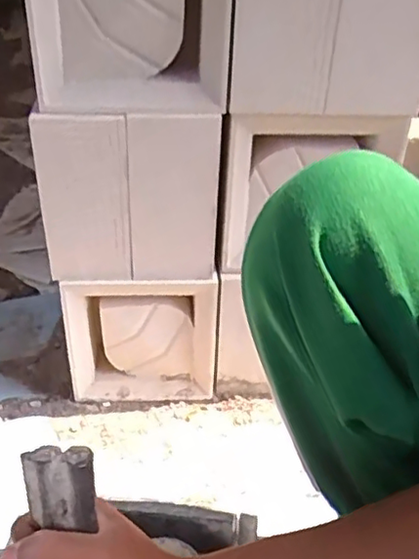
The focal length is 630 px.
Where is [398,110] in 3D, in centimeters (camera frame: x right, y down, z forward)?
(20.5, -17.9, 73.3)

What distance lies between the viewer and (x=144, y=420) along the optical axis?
0.87 metres

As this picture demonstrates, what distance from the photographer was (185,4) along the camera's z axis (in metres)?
0.71

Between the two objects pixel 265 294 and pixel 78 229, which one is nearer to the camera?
pixel 265 294

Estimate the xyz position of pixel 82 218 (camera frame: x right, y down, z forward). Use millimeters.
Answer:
(-153, -71, 773)

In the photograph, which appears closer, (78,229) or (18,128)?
(78,229)

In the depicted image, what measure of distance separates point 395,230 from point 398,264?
0.066ft

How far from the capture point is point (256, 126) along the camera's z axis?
740mm

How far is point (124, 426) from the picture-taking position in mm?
856

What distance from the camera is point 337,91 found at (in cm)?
72.6

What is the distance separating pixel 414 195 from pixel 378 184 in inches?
0.96

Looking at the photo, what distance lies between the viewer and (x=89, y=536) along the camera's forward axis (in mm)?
317

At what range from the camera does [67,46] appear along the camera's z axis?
70.8 centimetres

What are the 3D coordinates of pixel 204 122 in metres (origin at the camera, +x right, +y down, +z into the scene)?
(-0.006, -0.168, 0.728)

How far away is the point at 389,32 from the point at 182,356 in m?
0.46

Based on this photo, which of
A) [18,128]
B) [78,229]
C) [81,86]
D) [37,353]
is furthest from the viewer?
[18,128]

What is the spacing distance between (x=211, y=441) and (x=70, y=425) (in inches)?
7.81

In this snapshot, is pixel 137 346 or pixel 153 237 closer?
pixel 153 237

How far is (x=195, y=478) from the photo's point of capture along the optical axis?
2.606 feet

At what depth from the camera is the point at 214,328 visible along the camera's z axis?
0.86 metres

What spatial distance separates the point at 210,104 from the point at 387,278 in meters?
0.42

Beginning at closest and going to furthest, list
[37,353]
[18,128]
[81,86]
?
[81,86], [37,353], [18,128]

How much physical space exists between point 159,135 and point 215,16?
0.421ft
